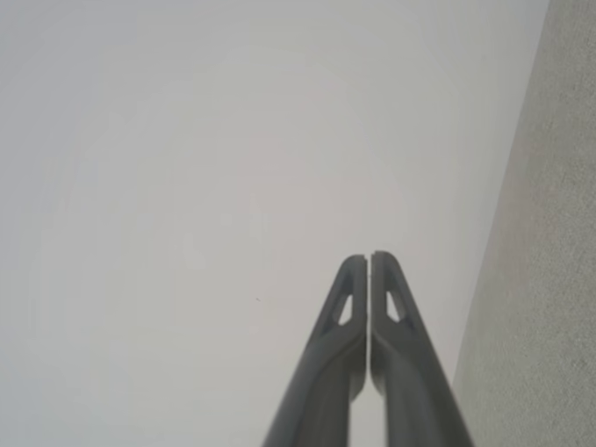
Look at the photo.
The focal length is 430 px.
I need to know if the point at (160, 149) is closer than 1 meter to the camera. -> yes
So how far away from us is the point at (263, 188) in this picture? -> 0.578 meters
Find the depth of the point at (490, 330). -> 0.445 meters
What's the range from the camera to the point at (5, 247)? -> 0.647 meters
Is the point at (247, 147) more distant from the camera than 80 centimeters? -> no
